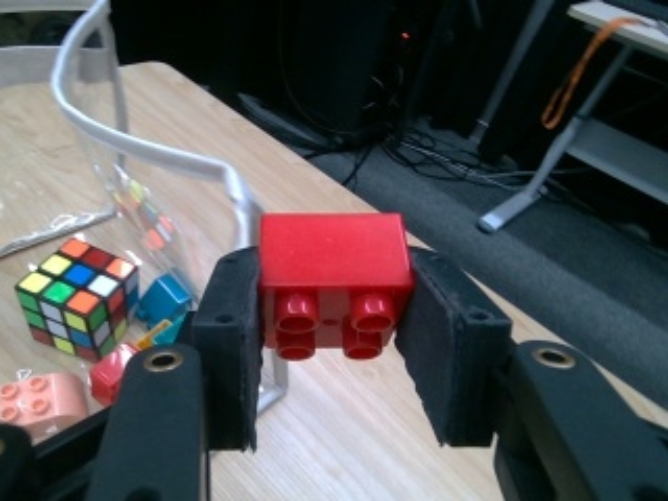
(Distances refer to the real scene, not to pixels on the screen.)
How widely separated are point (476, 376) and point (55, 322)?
0.30m

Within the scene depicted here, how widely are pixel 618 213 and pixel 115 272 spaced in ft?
7.09

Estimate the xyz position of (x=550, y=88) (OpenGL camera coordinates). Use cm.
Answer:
(85.8, 64.8, -189.2)

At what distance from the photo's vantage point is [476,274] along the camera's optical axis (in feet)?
5.09

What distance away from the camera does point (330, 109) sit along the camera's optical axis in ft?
5.82

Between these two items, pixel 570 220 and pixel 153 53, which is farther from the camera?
pixel 570 220

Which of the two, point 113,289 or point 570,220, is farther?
point 570,220

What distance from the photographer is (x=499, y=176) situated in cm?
204.0

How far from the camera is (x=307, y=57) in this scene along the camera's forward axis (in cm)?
166.4

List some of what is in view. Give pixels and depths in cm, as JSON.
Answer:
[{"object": "red brick", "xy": [332, 255], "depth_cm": 9.1}]

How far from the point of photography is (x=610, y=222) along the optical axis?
79.08 inches

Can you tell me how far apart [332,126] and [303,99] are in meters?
0.16

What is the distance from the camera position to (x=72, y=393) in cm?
27.8

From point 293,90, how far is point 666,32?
1152mm

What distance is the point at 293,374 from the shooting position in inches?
13.81

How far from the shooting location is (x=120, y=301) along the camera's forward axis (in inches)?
12.13

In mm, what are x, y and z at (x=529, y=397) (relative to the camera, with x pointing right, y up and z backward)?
(26, -20, -64)
